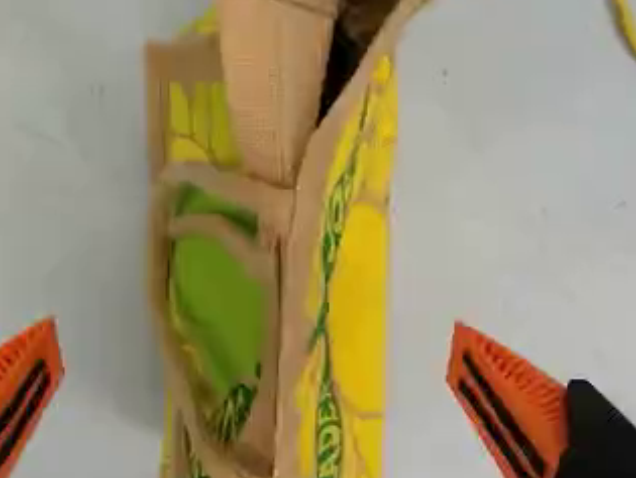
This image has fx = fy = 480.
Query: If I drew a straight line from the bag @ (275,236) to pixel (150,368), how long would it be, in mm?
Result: 367 mm
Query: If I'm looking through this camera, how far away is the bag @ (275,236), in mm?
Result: 217 mm
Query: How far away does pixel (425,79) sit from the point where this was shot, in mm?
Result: 485 mm
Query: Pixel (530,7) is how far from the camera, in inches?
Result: 19.0 in
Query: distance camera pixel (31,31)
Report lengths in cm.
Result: 41.9 cm
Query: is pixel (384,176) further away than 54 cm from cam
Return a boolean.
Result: false
